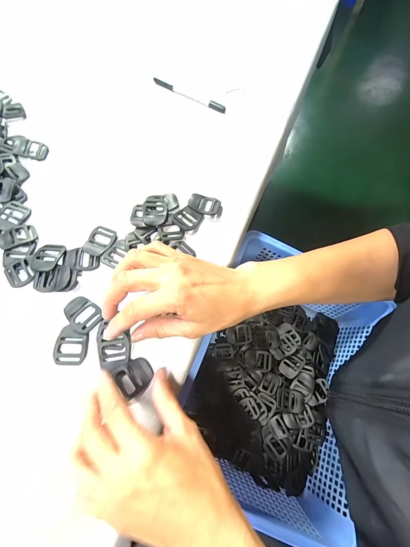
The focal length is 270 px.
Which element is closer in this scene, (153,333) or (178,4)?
(153,333)

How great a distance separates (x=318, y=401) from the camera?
372mm

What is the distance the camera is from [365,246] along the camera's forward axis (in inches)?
10.88

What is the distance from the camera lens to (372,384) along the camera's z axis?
9.52 inches

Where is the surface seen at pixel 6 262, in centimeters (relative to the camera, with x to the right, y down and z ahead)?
(-21.1, -1.2, 28.7)

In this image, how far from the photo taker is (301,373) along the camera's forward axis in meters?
0.384

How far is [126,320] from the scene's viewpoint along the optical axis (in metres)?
0.220

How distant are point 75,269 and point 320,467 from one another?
384 millimetres

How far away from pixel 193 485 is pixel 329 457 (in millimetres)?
251

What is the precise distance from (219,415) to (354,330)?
237mm

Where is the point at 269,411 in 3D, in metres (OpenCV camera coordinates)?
(0.088, 0.187, 0.367)

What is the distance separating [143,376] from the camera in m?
0.248

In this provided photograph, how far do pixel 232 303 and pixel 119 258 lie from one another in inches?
5.76

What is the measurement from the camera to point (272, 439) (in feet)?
1.147

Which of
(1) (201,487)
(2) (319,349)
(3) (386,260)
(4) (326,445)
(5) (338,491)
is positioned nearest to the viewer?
(1) (201,487)

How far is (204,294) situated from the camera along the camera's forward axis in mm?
216

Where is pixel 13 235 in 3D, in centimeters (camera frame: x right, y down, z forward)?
(-21.3, -4.3, 30.2)

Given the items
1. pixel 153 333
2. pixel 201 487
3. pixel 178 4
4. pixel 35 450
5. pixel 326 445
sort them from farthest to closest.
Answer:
pixel 35 450
pixel 178 4
pixel 326 445
pixel 153 333
pixel 201 487

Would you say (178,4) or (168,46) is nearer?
(178,4)

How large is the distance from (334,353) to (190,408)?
9.20 inches

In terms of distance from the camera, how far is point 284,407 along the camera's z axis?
0.367 meters

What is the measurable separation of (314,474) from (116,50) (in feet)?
3.855

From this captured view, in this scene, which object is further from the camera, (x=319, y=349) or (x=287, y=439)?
(x=319, y=349)
